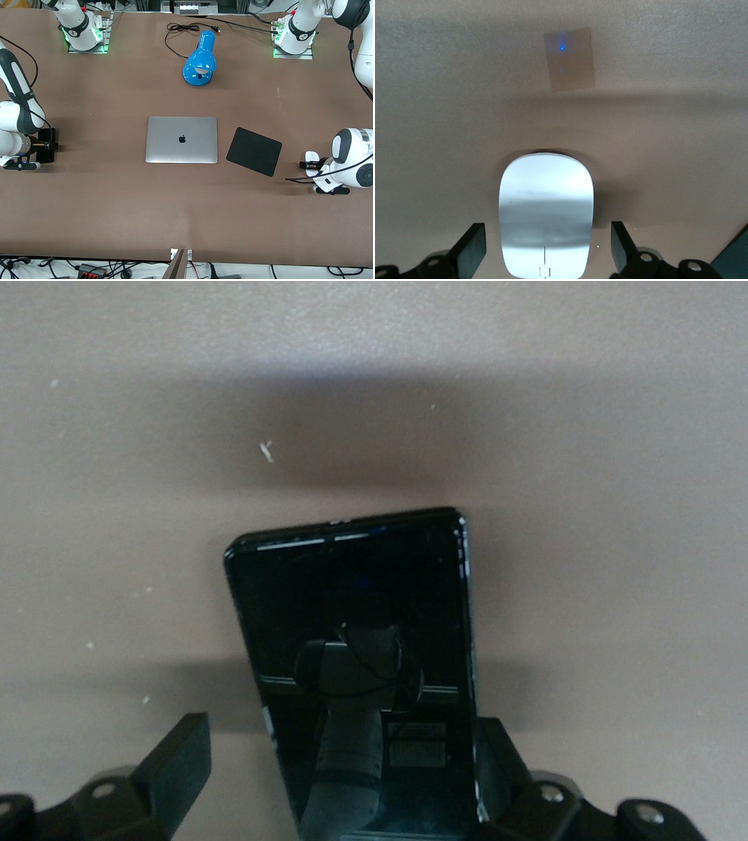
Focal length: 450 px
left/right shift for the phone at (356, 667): Right by 4 mm.
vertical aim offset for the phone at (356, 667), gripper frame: Up by 29 mm.
